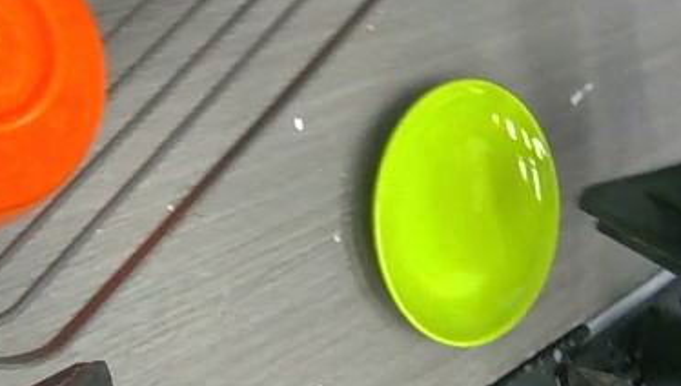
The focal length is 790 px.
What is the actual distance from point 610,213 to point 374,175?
127 millimetres

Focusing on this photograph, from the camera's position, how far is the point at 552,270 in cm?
52.4

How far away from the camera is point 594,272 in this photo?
55.4 cm

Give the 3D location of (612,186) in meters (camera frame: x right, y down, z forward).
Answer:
(0.144, -0.003, 0.414)

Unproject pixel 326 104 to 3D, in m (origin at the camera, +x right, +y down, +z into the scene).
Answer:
(-0.007, -0.044, 0.409)

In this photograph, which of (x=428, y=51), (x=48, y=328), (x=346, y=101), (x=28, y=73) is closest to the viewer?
(x=28, y=73)

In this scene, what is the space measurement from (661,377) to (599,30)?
0.249m

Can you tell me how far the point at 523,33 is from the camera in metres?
0.503

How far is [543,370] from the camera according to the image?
1.699ft

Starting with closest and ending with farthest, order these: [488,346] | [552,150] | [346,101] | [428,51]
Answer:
1. [346,101]
2. [428,51]
3. [488,346]
4. [552,150]

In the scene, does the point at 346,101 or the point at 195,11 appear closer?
the point at 195,11

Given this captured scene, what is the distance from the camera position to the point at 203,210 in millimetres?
364

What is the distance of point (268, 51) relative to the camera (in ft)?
1.272

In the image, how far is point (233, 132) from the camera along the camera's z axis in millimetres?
375

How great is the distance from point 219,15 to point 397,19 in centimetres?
11.0

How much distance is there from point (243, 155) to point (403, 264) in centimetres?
11.1

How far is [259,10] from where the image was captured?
0.385 m

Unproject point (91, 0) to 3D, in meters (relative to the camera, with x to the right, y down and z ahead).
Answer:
(-0.102, -0.078, 0.334)

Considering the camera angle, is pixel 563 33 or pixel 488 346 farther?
pixel 563 33

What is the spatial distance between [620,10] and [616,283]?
0.640 ft

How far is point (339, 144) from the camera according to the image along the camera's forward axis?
1.357ft

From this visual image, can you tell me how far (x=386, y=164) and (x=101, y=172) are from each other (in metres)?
0.147
